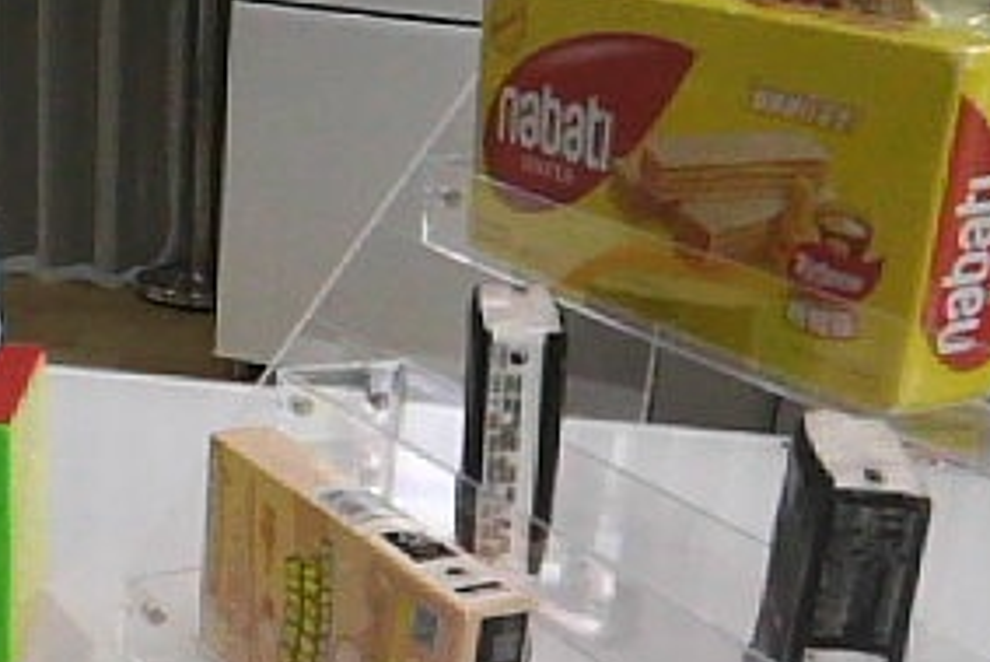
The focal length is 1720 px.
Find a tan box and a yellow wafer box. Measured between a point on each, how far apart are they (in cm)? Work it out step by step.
Tan box: at (376, 635), depth ≈ 49.0 cm
Yellow wafer box: at (795, 187), depth ≈ 45.0 cm
Gap in the image plane ≈ 16.0 cm
Depth gap = 49.0 - 45.0 = 4.0 cm
Straight-line distance = √(gap in the image plane² + depth gap²) = √(16.0² + 4.0²) = 16.5 cm
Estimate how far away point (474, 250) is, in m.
0.577
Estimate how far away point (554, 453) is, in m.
0.491
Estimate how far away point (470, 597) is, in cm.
45.7
